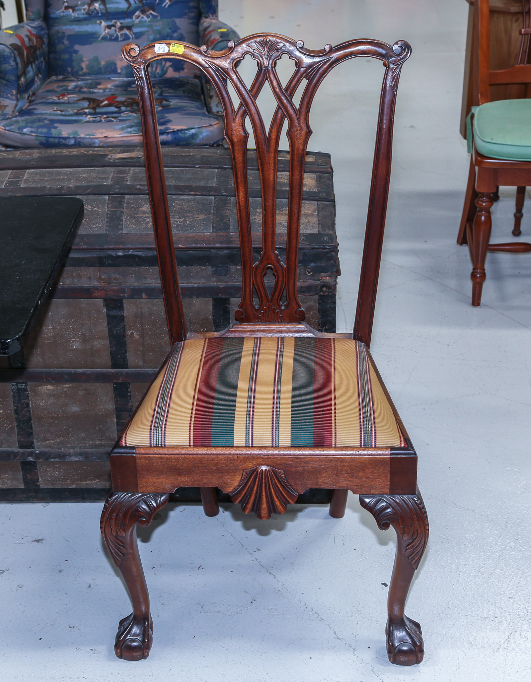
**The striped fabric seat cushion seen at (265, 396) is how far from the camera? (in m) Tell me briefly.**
Approximately 1.96 metres.

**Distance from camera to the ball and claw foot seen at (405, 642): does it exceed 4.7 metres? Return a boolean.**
False

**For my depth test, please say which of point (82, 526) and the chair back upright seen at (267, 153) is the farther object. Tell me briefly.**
I'd go with point (82, 526).

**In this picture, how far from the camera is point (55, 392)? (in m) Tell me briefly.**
Its depth is about 2.34 metres.

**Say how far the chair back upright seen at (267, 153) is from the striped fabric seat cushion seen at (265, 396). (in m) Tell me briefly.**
Around 0.45 metres, point to point.

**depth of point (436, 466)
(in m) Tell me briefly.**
The depth is 2.53 metres.

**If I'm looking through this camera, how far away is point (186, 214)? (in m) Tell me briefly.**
Point (186, 214) sits about 2.37 metres away.

